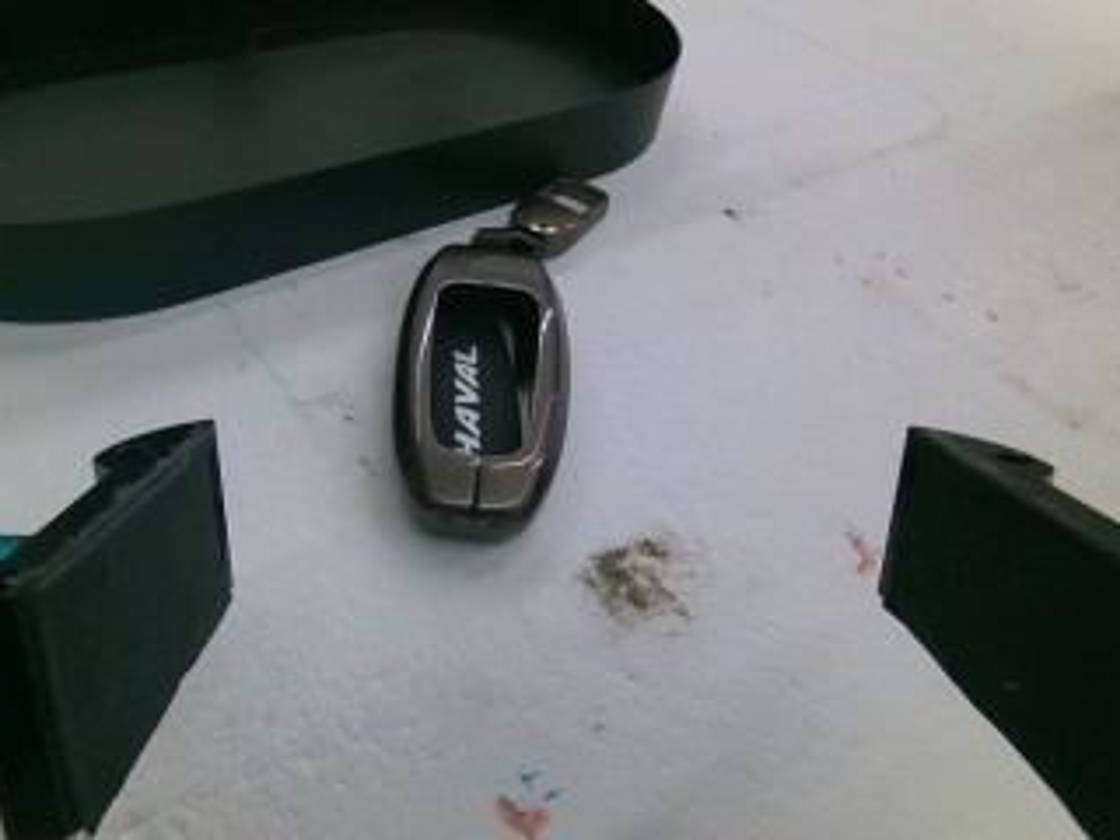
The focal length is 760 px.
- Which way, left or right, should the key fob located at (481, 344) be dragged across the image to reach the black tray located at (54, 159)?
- Left.
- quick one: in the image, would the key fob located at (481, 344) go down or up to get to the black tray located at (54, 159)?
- Up.
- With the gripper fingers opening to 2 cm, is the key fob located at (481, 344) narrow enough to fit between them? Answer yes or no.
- No.
